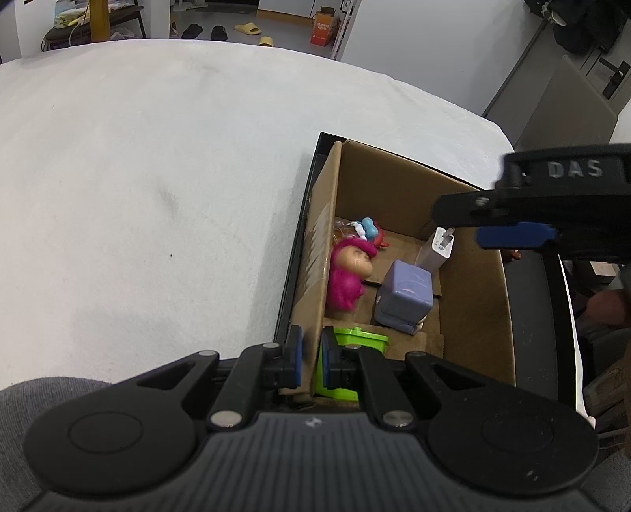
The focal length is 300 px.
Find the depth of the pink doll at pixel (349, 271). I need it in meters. 0.228m
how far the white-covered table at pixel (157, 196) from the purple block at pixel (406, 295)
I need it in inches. 10.1in
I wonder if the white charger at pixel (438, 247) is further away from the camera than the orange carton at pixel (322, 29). No
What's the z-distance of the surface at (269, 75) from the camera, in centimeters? 45.0cm
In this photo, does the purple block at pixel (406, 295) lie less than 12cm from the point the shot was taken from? No
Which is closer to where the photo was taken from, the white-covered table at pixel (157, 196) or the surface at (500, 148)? The white-covered table at pixel (157, 196)
